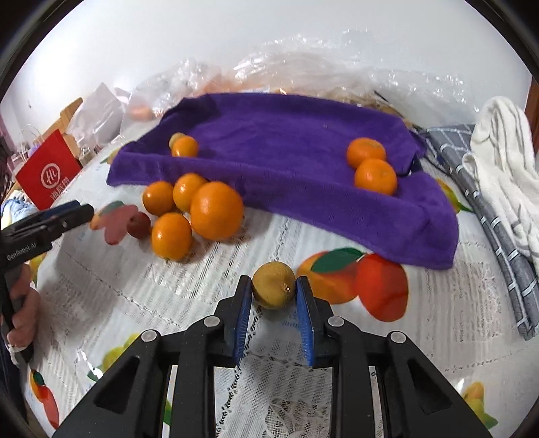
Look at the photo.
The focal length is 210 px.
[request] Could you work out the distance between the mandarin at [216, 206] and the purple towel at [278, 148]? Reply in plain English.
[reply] 12.8 centimetres
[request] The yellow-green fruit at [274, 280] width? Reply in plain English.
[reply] About 2.3 centimetres across.
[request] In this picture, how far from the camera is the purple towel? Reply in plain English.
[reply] Depth: 22.6 centimetres.
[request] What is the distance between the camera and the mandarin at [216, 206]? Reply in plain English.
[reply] It's roughly 13.4 centimetres from the lens.
